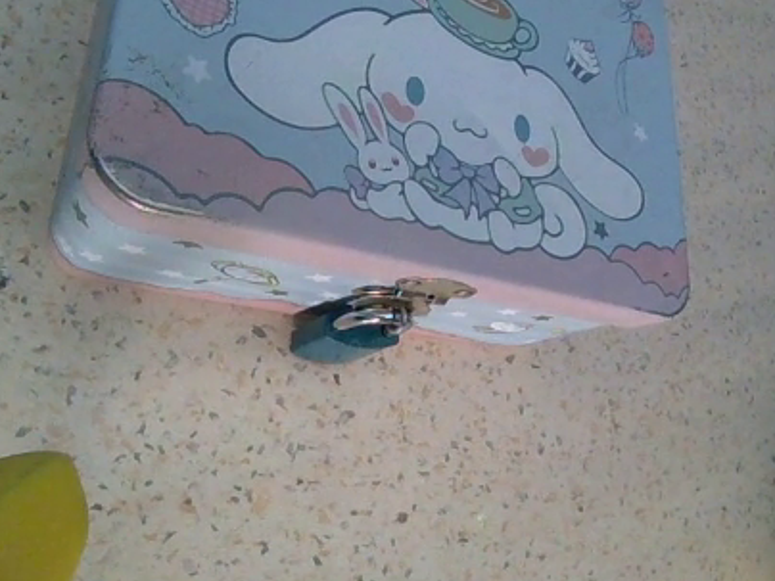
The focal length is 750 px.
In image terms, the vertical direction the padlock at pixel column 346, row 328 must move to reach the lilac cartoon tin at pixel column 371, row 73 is up.
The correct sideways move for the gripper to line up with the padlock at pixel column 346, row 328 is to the left.
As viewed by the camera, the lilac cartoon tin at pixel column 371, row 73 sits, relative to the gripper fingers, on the left.
